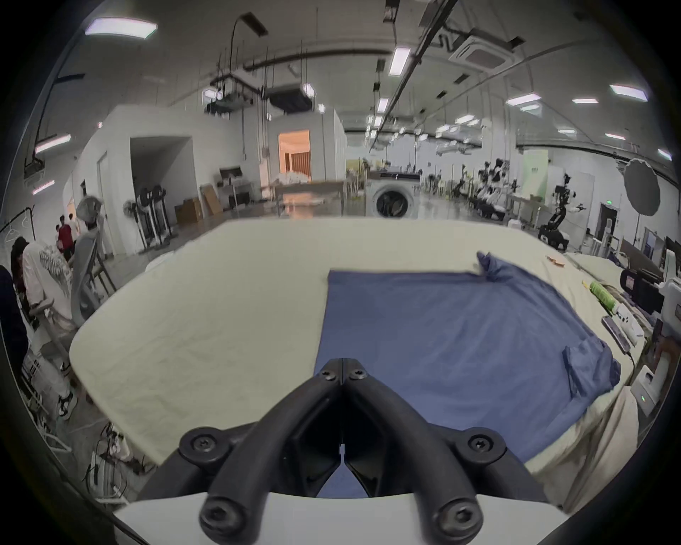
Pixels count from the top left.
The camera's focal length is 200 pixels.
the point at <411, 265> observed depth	55 centimetres.
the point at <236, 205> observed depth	510 centimetres.
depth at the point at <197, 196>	410 centimetres.
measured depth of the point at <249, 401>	21 centimetres.
